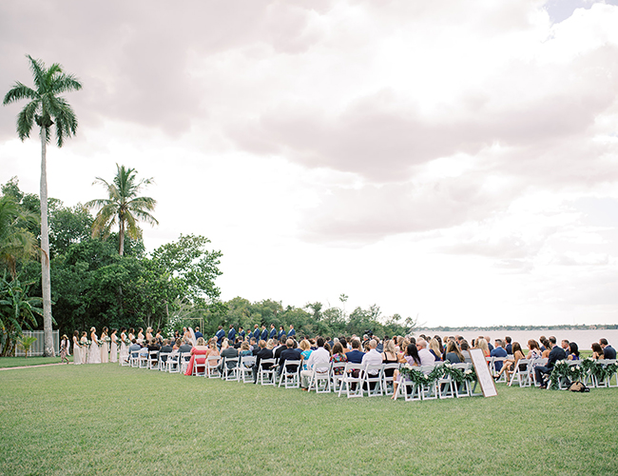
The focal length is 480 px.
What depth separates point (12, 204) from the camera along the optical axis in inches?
997

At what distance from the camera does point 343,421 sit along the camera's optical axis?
7730 mm

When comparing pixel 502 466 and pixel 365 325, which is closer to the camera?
pixel 502 466

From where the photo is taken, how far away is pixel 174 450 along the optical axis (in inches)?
235

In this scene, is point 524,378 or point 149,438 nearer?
point 149,438

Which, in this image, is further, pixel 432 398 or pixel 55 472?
pixel 432 398

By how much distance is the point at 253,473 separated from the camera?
5.03m

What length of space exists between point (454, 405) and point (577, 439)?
3366 millimetres

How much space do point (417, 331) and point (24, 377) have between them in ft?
98.1

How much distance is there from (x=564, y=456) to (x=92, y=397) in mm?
9594

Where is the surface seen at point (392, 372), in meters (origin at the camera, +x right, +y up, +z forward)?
(2.03, -3.29, 11.66)

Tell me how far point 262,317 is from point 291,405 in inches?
1233

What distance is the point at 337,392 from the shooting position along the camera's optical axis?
463 inches

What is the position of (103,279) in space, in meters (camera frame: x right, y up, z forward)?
(-14.41, -2.90, 33.41)

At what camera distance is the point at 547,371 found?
461 inches

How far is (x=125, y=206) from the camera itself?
37.1 metres

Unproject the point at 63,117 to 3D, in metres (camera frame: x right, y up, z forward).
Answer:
(-16.09, 7.88, 31.25)

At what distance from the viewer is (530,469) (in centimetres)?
499

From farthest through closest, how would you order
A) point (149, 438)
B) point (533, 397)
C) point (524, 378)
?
point (524, 378), point (533, 397), point (149, 438)

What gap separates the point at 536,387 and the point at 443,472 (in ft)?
26.6

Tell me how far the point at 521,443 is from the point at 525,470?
117 centimetres

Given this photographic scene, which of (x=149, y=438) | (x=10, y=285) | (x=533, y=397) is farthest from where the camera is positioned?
(x=10, y=285)

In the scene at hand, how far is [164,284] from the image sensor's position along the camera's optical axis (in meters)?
31.2
